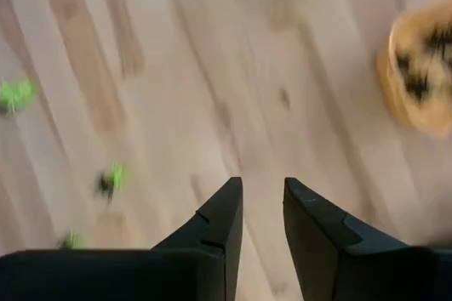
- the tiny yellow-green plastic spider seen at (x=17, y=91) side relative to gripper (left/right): left
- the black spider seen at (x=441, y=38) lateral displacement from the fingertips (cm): 18.1 right
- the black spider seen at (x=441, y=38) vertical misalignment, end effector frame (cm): 6.1 up
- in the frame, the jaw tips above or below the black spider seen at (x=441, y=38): below
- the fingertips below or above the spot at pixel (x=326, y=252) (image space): above
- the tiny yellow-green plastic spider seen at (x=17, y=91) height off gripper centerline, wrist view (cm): 0.3 up
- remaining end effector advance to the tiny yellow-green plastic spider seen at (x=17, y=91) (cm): 22.9
